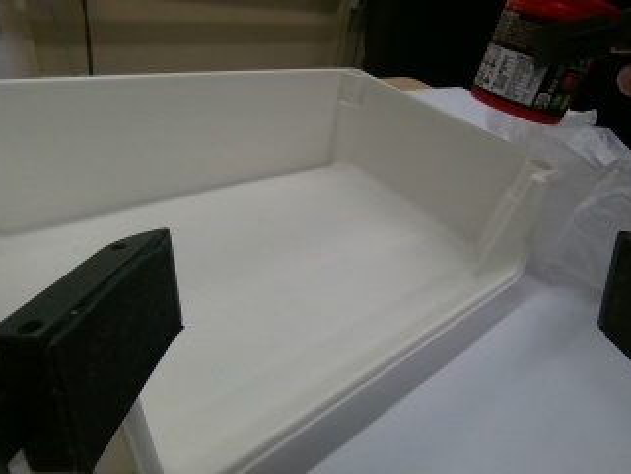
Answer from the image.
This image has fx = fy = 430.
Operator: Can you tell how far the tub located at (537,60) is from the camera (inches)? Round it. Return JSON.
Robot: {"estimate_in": 10}
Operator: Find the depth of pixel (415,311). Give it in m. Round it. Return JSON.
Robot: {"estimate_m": 0.25}
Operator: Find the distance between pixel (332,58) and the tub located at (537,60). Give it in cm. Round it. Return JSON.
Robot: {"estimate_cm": 189}
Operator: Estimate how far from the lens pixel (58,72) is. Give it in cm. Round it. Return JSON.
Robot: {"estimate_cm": 137}
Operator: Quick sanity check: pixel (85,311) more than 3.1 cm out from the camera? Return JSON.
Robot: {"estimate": true}
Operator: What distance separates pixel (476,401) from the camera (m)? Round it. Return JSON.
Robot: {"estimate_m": 0.21}
